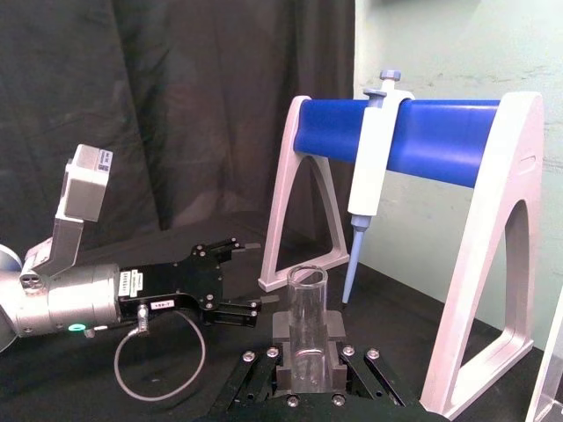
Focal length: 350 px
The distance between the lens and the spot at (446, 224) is 0.762 m.
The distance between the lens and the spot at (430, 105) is 0.307 m.
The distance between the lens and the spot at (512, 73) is 0.585 m.
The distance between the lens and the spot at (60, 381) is 0.372 m.
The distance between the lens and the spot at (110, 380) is 0.370 m.
